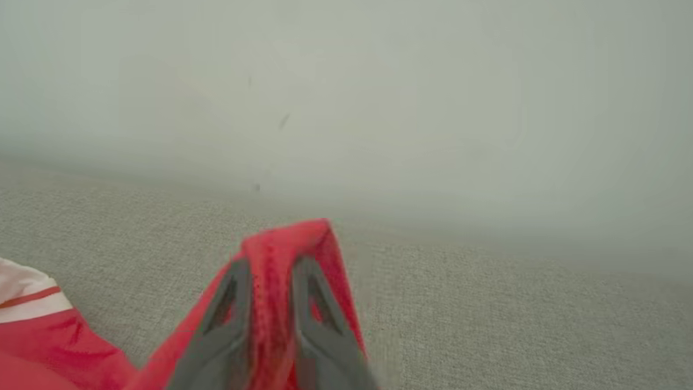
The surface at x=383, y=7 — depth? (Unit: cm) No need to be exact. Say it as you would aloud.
thirty-five centimetres

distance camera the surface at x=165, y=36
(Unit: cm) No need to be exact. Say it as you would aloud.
thirty-eight centimetres

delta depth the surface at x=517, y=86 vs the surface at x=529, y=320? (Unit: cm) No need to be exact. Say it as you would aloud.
twelve centimetres

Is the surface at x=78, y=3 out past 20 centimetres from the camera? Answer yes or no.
yes

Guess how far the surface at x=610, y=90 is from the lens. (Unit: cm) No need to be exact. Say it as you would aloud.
thirty-six centimetres

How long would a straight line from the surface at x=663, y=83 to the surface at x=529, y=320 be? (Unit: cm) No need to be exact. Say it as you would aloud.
twenty-three centimetres

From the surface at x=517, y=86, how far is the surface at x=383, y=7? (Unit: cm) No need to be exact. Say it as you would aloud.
twelve centimetres

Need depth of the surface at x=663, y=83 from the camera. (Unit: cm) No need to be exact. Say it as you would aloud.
thirty-six centimetres

